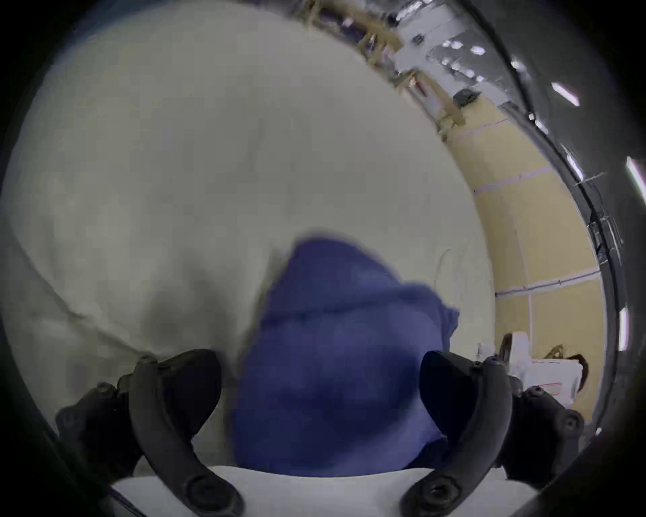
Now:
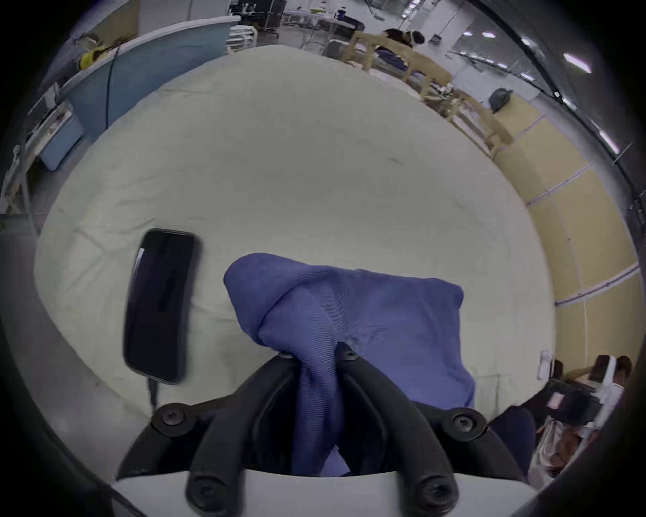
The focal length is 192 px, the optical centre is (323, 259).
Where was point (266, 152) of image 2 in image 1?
out of view
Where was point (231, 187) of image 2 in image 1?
out of view
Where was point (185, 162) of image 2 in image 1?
out of view
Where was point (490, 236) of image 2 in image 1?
[387, 146]
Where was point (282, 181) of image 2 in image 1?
out of view
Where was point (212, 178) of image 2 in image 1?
out of view
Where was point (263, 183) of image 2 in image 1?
out of view
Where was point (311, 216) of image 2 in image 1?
out of view
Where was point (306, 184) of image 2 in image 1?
out of view
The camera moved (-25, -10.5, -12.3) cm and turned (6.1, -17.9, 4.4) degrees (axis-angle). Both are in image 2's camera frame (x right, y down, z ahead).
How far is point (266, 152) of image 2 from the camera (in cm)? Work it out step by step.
Match in image 1: out of view, so can't triangulate
Depth ~ 22.8 cm
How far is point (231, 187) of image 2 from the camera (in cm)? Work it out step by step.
Match in image 1: out of view, so can't triangulate
Depth ~ 19.8 cm
